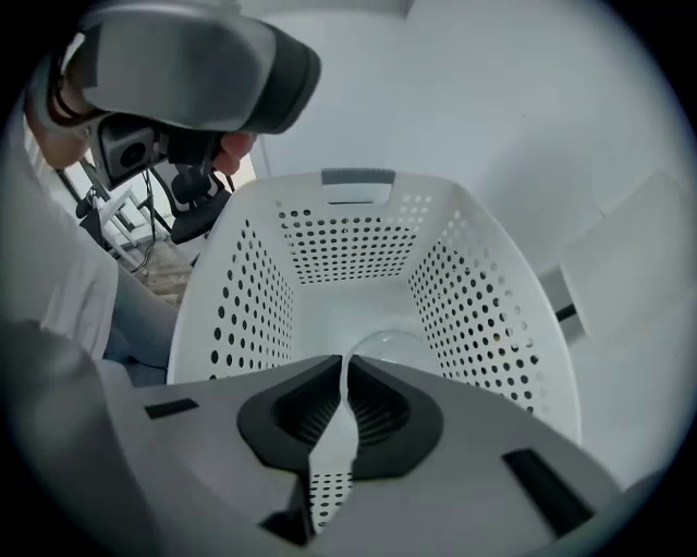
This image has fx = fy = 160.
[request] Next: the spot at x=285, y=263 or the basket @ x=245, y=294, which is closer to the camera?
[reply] the basket @ x=245, y=294
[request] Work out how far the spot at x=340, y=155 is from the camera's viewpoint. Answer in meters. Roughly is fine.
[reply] roughly 0.41 m
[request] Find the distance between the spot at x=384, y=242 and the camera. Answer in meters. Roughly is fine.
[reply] roughly 0.24 m
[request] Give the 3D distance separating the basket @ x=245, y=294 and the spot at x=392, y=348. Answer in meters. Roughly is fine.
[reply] roughly 0.24 m
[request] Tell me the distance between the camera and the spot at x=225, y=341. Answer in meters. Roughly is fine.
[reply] roughly 0.11 m
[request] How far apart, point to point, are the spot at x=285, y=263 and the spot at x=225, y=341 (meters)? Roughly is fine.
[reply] roughly 0.15 m
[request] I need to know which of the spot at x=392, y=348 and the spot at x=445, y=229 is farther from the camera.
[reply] the spot at x=392, y=348
